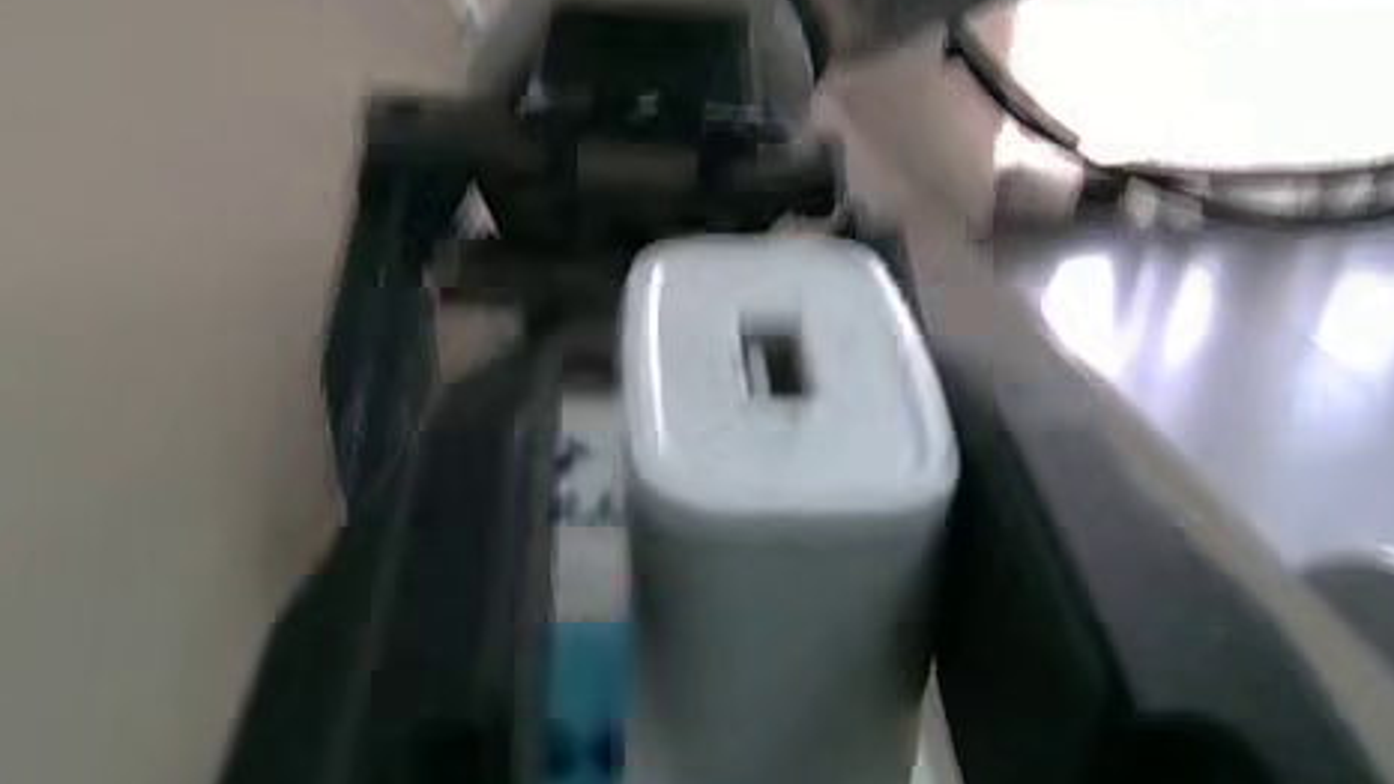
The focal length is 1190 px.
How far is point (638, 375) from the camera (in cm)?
9.1
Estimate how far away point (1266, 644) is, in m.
0.065
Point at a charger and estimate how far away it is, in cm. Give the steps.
Position in the image: (788, 471)
Edges: (632, 619), (928, 616)
Apparent size = sqrt((928 - 632)^2 + (619 - 616)^2) = 296 px
Actual size ≈ 2.1 cm
Distance from the camera = focal length * actual size / apparent size = 1190 * 2.1 / 296 = 8.4 cm
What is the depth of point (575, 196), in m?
0.186
